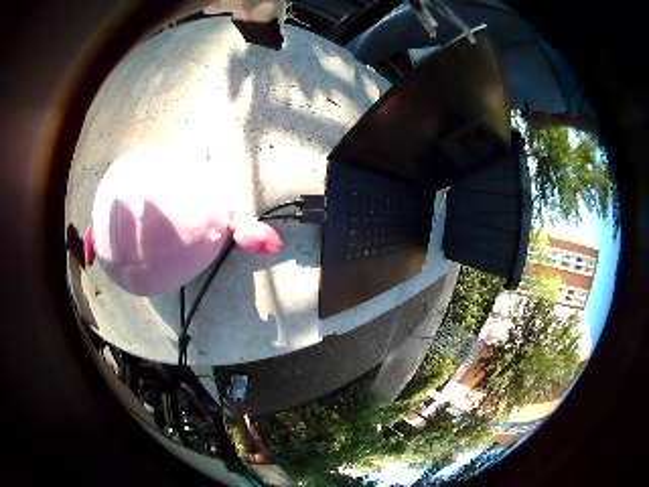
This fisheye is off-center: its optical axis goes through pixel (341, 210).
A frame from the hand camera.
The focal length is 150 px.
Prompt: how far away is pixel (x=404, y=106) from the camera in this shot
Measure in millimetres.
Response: roughly 115 millimetres

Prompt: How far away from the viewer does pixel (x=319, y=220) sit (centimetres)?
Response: roughly 19.2 centimetres

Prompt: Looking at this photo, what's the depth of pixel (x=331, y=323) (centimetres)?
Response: roughly 25.7 centimetres

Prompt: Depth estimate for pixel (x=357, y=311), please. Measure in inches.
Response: roughly 11.7 inches

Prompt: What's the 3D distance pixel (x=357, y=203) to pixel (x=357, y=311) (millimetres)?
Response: roughly 226 millimetres

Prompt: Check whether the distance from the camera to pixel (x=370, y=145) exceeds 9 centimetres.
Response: yes

